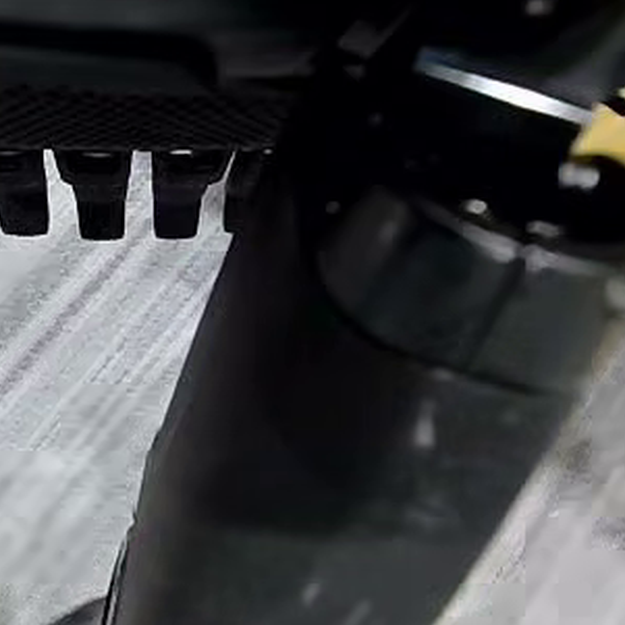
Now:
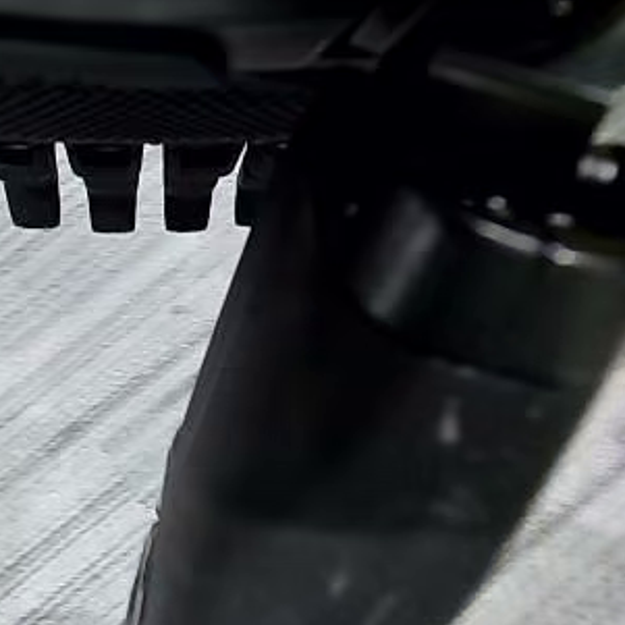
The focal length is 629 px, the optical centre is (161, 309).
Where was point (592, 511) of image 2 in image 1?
hidden
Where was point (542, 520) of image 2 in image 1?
hidden
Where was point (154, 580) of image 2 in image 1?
on the gripper
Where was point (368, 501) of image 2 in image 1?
on the gripper
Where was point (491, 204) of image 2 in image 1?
on the gripper
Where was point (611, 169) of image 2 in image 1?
on the gripper
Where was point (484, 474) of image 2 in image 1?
on the gripper
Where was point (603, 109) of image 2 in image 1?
on the gripper
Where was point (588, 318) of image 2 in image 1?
on the gripper
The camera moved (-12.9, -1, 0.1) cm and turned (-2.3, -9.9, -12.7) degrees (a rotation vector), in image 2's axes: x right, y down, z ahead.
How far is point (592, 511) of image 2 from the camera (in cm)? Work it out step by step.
In image 1: hidden, so can't triangulate
Depth by eye ≈ 57.6 cm
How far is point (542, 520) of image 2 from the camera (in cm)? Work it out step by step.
In image 1: hidden, so can't triangulate
Depth by eye ≈ 57.7 cm
